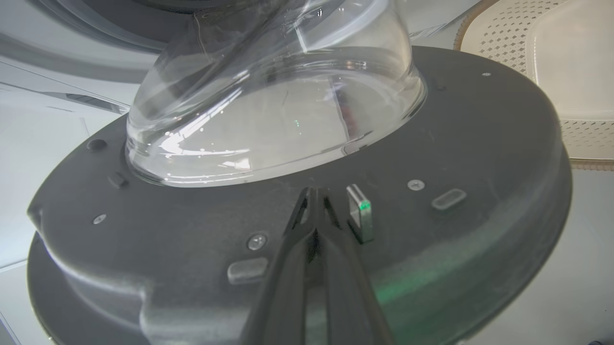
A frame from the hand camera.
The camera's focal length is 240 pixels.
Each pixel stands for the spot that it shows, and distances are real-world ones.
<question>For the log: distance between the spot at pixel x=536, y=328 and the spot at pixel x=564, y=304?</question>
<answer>6.2 centimeters</answer>
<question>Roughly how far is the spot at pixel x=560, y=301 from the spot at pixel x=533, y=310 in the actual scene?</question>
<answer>4.4 centimeters</answer>
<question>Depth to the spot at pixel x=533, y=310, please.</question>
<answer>38.5 centimeters</answer>
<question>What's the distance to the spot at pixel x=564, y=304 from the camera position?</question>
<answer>35.9 centimeters</answer>
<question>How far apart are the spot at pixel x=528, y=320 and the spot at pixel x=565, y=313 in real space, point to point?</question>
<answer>5.6 centimeters</answer>
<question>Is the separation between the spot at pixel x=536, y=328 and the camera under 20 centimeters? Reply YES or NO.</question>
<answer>NO</answer>
